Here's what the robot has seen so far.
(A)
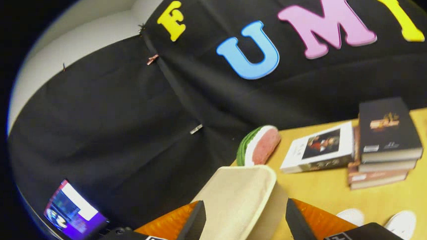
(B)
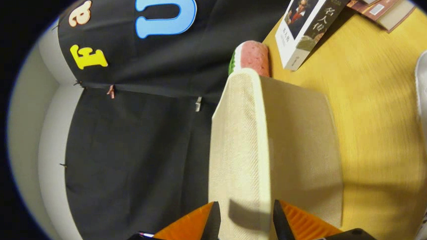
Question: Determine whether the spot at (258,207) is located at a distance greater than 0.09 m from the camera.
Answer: Yes.

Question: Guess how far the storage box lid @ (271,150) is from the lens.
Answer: 0.154 m.

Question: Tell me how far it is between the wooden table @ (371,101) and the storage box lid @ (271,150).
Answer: 0.171 m.

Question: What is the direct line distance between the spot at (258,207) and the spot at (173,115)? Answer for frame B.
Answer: 1.066 m.

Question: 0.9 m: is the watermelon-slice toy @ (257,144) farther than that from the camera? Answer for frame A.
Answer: No.

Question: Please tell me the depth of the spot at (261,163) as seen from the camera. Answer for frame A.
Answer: 0.635 m.

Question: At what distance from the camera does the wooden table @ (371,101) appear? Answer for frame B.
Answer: 0.144 m.

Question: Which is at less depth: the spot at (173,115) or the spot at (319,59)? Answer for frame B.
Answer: The spot at (319,59).

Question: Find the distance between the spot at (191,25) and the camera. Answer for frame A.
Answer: 0.946 m.

